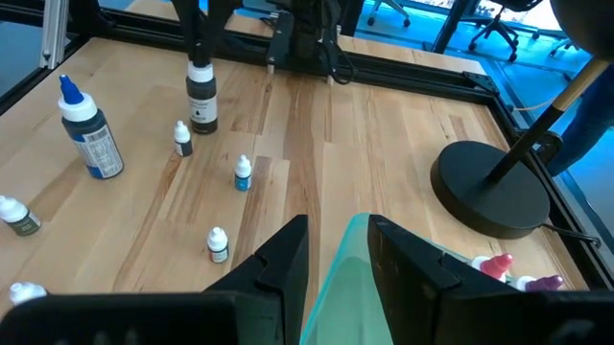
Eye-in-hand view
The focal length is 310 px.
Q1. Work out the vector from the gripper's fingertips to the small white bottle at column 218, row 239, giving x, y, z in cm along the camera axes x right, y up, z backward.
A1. [-9.5, -4.1, -17.4]

